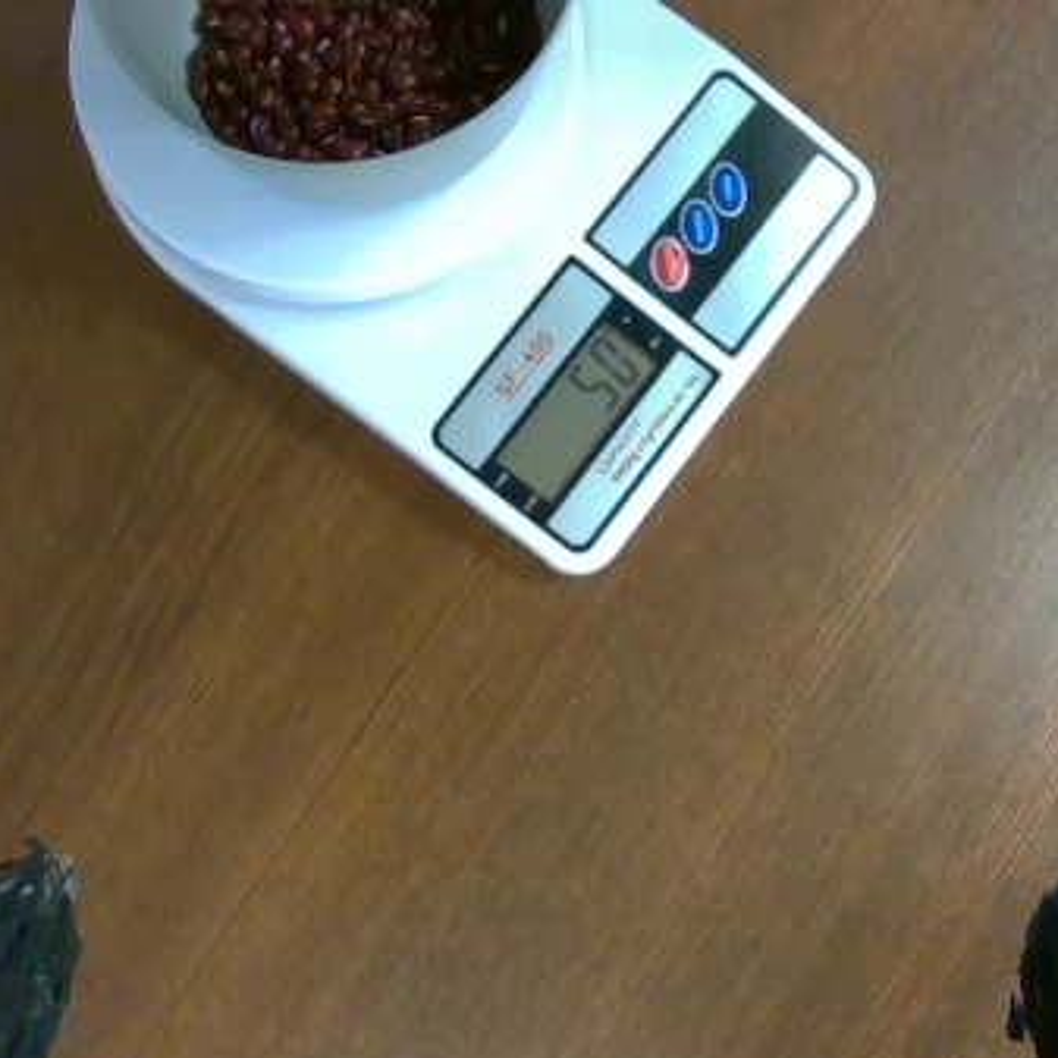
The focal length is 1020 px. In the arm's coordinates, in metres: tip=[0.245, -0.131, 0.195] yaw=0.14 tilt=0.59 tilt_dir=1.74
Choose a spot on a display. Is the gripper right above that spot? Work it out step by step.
Display: pixel (610, 372)
Spot straight below the gripper: (574, 774)
Offset right in the image ≈ 0.009 m
Offset up in the image ≈ 0.116 m
Image right, in the arm's axes = (cos(yaw), sin(yaw)) = (cos(0.14), sin(0.14)) = (0.990, 0.140)
Image up, in the arm's axes = (-sin(yaw), cos(yaw)) = (-0.140, 0.990)
Move = offset right · image right + offset up · image up = 0.009 · (0.990, 0.140) + 0.116 · (-0.140, 0.990) = (-0.007, 0.116) m
Goal = tip + move = (0.245, -0.131) + (-0.007, 0.116) = (0.238, -0.015) m
Length of the move = √((-0.007)² + 0.116²) = 0.116 m
Lined up (within 0.02 m)? 0.116 ≥ 0.02, so no
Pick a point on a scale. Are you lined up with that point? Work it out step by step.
Scale: pixel (535, 315)
Spot straight below the gripper: (574, 774)
Offset right in the image ≈ -0.013 m
Offset up in the image ≈ 0.131 m
Image right, in the arm's axes = (cos(yaw), sin(yaw)) = (cos(0.14), sin(0.14)) = (0.990, 0.140)
Image up, in the arm's axes = (-sin(yaw), cos(yaw)) = (-0.140, 0.990)
Move = offset right · image right + offset up · image up = -0.013 · (0.990, 0.140) + 0.131 · (-0.140, 0.990) = (-0.031, 0.128) m
Goal = tip + move = (0.245, -0.131) + (-0.031, 0.128) = (0.214, -0.003) m
Length of the move = √((-0.031)² + 0.128²) = 0.132 m
Lined up (within 0.02 m)? 0.132 ≥ 0.02, so no
